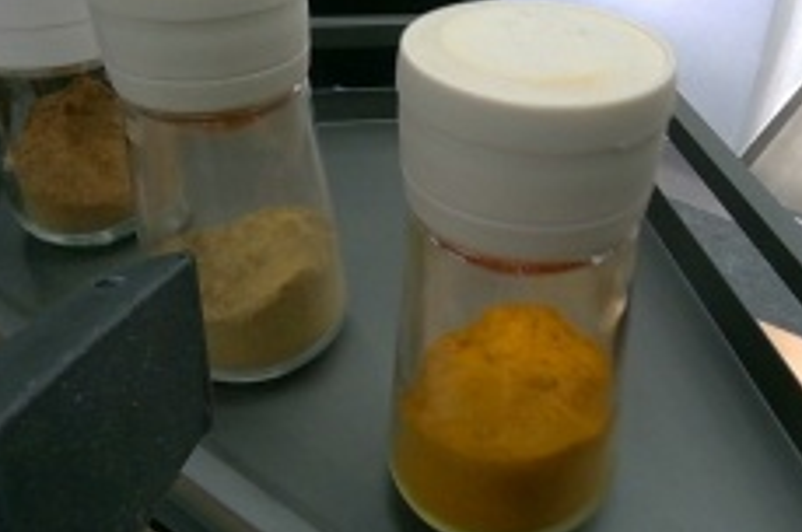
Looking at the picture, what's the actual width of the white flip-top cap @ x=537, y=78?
4.7 centimeters
